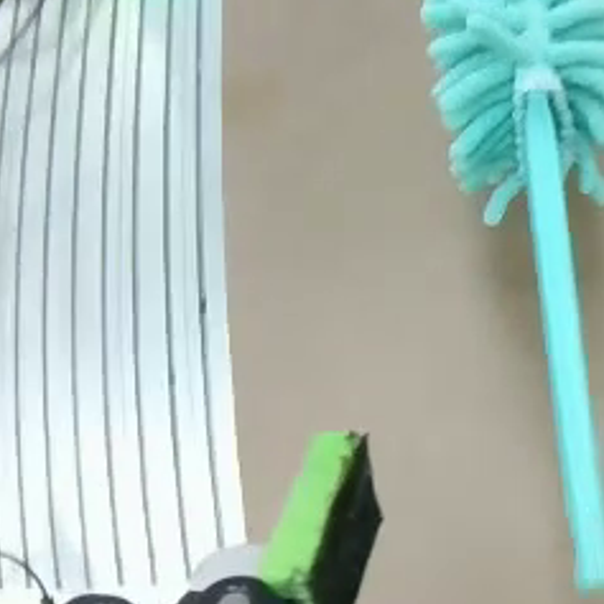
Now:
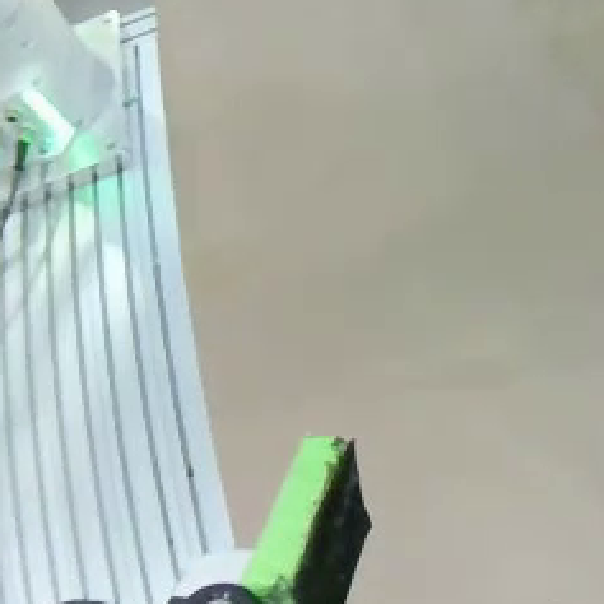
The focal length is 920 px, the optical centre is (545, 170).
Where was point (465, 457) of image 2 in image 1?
[495, 367]
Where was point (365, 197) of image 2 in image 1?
[433, 50]
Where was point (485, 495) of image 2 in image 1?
[509, 413]
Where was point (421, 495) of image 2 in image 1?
[442, 401]
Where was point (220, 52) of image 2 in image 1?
out of view
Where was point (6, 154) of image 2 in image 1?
out of view
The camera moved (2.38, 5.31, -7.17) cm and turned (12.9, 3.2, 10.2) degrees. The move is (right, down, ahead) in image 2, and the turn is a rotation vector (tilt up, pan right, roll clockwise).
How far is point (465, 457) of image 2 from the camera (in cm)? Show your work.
In image 1: (495, 367)
Lens distortion: too large to triangulate
Depth by eye ~ 55.1 cm
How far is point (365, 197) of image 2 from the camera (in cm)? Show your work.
In image 1: (433, 50)
Lens distortion: small
With the camera's turn undone = (433, 50) rotated by (-12.9, -3.2, -10.2) degrees = (380, 283)
Shift in y = 283 - 197 = 86 px
Pixels from centre = 283 - 170 = 113 px
Depth = (focal length * move down - pixels from centre * move ahead) / shift = (920 * 5.31 - 113 * (-7.17)) / 86 = (4885.2 - (-810.21)) / 86 = 5695.41 / 86 = 66.2 cm
